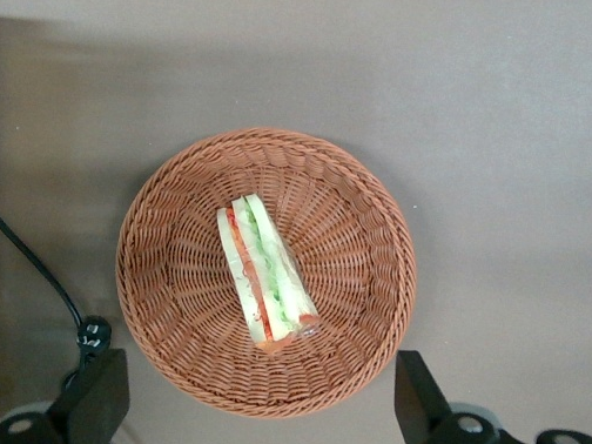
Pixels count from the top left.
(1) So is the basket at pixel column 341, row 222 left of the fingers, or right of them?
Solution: Right
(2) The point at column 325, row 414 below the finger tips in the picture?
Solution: Yes
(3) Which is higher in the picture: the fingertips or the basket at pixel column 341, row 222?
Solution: The basket at pixel column 341, row 222
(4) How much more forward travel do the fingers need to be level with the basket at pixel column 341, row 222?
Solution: Approx. 30.7 cm
